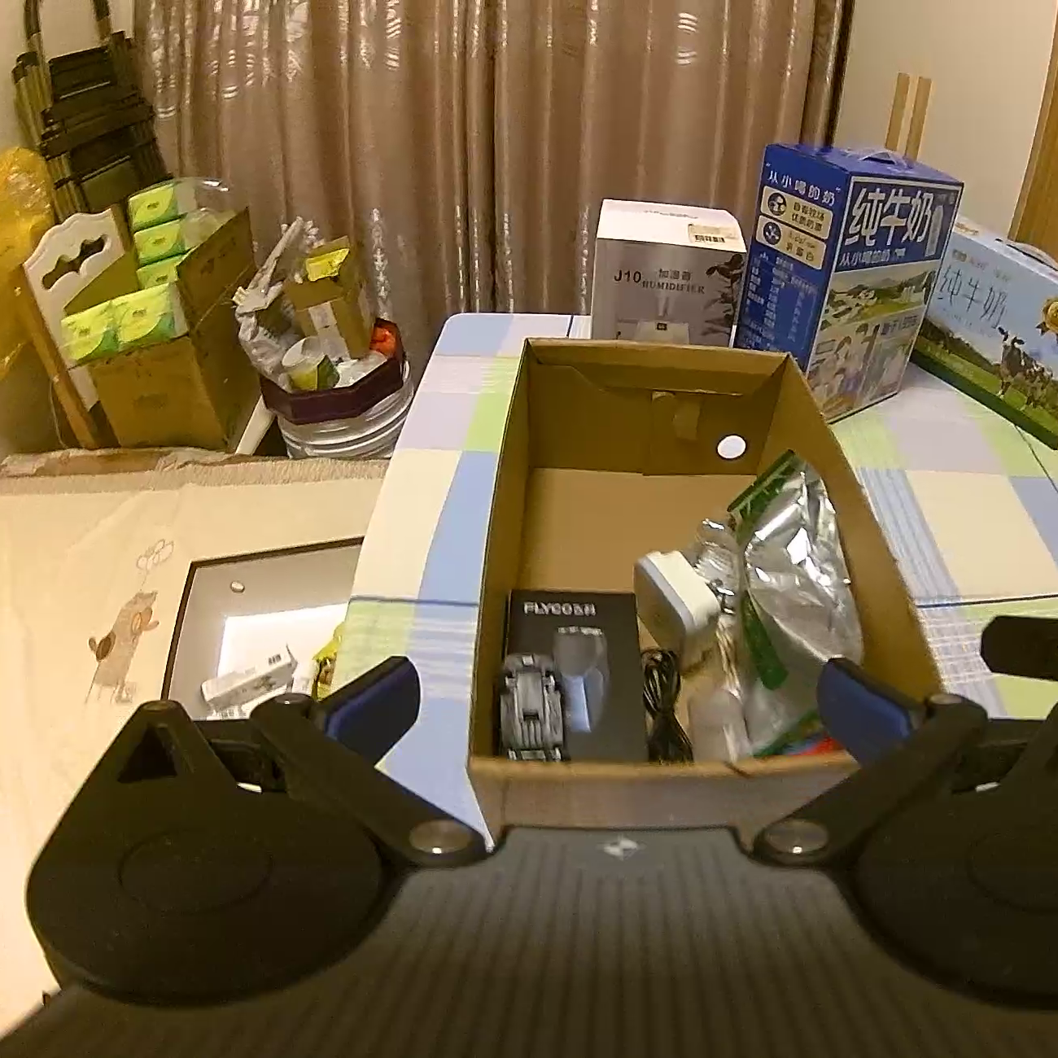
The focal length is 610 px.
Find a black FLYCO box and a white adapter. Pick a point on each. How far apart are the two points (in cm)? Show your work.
Black FLYCO box: at (588, 637), depth ≈ 35.6 cm
White adapter: at (679, 608), depth ≈ 35.7 cm
Gap in the image plane ≈ 5.6 cm
Depth gap = 35.7 - 35.6 = 0.1 cm
Total distance = √(gap in the image plane² + depth gap²) = √(5.6² + 0.1²) = 5.6 cm
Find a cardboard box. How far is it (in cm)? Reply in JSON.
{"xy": [850, 229], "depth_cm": 44.0}
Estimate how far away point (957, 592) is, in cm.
46.5
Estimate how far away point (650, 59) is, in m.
1.182
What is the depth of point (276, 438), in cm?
112.4
